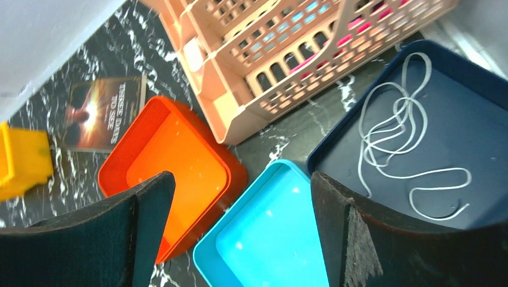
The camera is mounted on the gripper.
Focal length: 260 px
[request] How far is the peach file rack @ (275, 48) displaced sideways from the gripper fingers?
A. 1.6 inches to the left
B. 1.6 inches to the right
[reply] B
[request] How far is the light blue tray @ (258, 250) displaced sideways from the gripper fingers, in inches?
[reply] 0.5 inches to the right
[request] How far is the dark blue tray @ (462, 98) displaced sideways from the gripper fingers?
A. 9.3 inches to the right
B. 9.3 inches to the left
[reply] A
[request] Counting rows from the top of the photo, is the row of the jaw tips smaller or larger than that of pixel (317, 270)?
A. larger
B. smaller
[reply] B
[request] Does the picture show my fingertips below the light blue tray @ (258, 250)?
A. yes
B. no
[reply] B
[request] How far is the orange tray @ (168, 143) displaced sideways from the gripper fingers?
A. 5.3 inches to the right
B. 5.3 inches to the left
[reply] B
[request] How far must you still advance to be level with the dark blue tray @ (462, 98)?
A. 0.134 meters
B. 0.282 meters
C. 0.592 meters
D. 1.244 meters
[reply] A
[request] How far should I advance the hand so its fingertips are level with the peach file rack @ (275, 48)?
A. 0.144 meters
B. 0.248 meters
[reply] B
